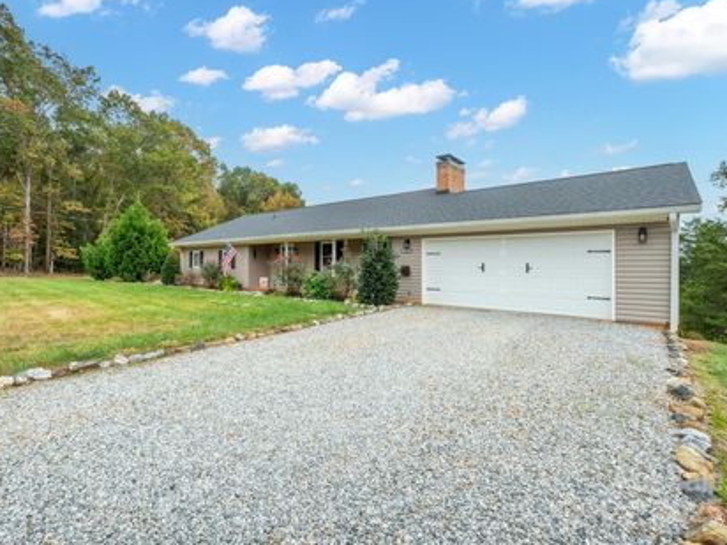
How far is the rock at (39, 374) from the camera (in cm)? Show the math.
Edge pixels: (22, 374), (52, 372)
True size ~ 33.6 cm
Size in the image = sqrt((52 - 22)**2 + (374 - 372)**2) = 30 px
Focal length ~ 410 px
Distance = focal length * true size / size in the image = 410 * 33.6 / 30 = 459.2 cm
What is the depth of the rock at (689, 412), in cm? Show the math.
Edge pixels: (669, 408), (705, 413)
True size ~ 31.5 cm
Size in the image = sqrt((705 - 669)**2 + (413 - 408)**2) = 36 px
Distance = focal length * true size / size in the image = 410 * 31.5 / 36 = 358.8 cm
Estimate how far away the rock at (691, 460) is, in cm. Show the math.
Edge pixels: (674, 450), (712, 473)
True size ~ 29.5 cm
Size in the image = sqrt((712 - 674)**2 + (473 - 450)**2) = 44 px
Distance = focal length * true size / size in the image = 410 * 29.5 / 44 = 274.9 cm
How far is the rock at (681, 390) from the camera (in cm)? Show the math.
Edge pixels: (667, 388), (693, 388)
True size ~ 26.0 cm
Size in the image = 693 - 667 = 26 px
Distance = focal length * true size / size in the image = 410 * 26.0 / 26 = 410.0 cm
